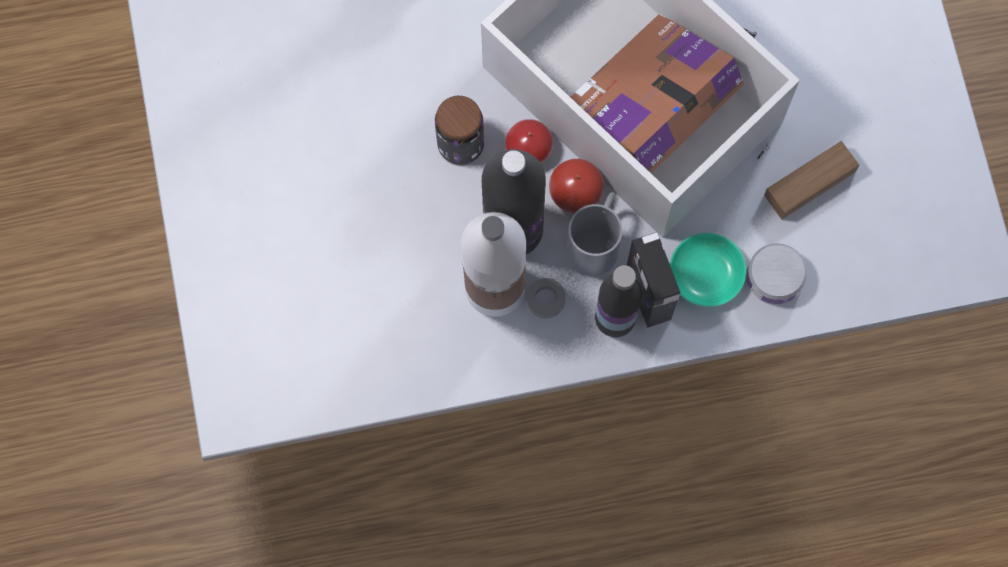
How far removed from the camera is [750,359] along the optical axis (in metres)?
3.427

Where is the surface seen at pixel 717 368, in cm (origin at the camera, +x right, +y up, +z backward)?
(38.9, -15.5, -342.3)

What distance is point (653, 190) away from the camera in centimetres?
264.4

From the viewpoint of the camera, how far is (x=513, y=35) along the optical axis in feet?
9.237

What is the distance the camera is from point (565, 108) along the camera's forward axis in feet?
8.790

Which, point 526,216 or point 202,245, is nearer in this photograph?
point 526,216

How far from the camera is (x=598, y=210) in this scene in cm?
269.7

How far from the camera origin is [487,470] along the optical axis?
132.94 inches

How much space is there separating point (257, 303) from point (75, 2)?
112.5cm

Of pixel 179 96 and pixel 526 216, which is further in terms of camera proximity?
pixel 179 96

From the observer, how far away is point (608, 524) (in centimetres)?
335.0

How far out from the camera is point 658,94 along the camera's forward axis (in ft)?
8.935

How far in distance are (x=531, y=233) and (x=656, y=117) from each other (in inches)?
9.62

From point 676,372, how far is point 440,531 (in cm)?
51.5

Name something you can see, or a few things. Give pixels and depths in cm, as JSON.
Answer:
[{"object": "can", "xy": [776, 273], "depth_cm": 273.1}, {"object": "block", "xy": [811, 179], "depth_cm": 276.8}]

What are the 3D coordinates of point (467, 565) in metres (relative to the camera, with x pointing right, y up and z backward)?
(-0.065, -0.500, -3.333)

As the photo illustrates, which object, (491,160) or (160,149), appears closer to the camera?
(491,160)

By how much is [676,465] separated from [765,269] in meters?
0.735
